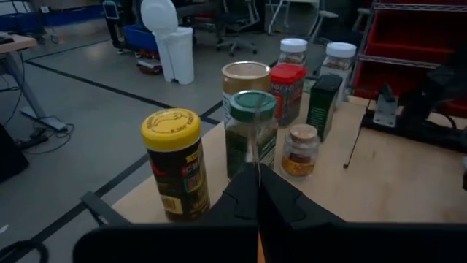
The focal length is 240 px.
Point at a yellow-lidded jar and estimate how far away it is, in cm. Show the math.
Location: (171, 128)
Edges: (152, 168), (203, 162)
Size in the image = √((203 − 152)² + (168 − 162)²) = 51 px
Actual size ≈ 4.3 cm
Depth = focal length × actual size ÷ size in the image = 240 × 4.3 ÷ 51 = 20.2 cm
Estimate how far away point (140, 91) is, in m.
2.643
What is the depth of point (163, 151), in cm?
18.2
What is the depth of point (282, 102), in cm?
35.2
